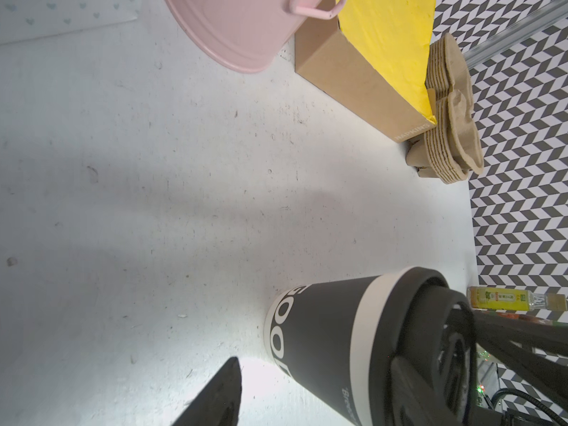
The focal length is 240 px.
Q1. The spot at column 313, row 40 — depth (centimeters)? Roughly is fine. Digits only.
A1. 24

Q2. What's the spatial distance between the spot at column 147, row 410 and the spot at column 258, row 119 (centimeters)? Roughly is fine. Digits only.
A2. 21

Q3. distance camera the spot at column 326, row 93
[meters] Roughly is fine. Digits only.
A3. 0.28

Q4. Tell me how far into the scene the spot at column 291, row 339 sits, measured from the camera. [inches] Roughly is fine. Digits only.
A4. 6

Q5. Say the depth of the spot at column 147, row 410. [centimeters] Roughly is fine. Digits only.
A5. 13

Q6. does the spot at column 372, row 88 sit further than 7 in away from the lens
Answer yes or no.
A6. Yes

